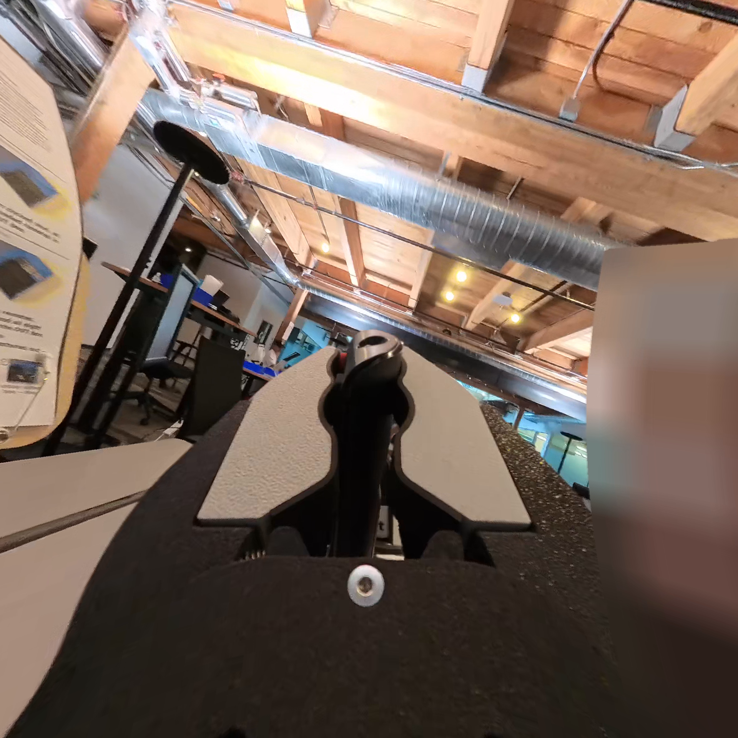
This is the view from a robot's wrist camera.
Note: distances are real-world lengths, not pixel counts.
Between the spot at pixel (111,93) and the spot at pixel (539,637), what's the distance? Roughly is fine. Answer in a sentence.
It's about 3.5 m.
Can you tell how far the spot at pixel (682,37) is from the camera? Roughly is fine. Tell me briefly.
1.7 m.
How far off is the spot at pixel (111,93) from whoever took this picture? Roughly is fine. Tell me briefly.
2.2 m from the camera.
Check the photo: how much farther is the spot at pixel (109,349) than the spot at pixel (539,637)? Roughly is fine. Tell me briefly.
Around 4.7 m deeper.
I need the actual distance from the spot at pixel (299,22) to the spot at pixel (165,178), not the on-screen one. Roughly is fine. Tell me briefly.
Estimated: 3.7 m.
